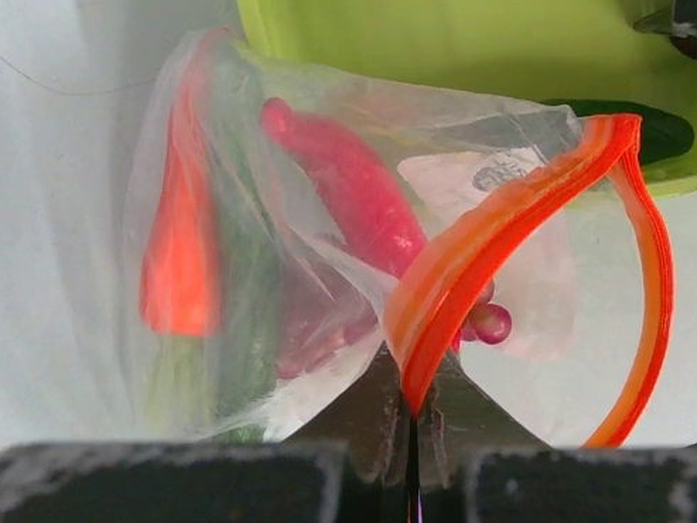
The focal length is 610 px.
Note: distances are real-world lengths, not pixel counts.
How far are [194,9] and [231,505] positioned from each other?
1.122 feet

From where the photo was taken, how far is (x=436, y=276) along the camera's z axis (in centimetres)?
10.9

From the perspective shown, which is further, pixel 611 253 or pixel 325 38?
pixel 611 253

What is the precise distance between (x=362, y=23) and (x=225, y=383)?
0.691 ft

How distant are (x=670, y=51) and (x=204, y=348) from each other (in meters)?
0.345

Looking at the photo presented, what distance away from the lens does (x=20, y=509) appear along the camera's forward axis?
3.4 cm

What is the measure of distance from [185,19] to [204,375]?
186 millimetres

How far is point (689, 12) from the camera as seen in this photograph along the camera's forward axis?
284mm

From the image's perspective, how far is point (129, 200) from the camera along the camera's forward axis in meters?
0.332

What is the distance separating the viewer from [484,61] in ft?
1.180

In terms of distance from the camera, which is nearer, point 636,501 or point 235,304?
point 636,501

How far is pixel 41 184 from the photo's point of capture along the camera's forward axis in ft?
1.071

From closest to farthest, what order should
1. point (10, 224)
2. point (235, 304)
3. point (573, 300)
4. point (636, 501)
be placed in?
point (636, 501), point (235, 304), point (10, 224), point (573, 300)

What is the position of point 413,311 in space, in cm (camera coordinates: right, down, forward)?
(1.2, 0.9, 10.9)

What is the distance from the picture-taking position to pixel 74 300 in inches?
13.06

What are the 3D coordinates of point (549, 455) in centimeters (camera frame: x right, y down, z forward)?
(1.1, 1.1, 3.3)

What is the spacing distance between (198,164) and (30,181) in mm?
93

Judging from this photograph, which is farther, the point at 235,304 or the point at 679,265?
the point at 679,265

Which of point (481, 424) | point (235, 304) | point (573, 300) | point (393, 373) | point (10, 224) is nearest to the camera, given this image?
point (481, 424)

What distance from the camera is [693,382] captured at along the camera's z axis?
0.400m

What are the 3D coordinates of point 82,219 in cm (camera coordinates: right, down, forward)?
(-13.5, -2.1, 33.0)

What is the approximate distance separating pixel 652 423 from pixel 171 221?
334 millimetres

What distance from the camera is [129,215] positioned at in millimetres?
332
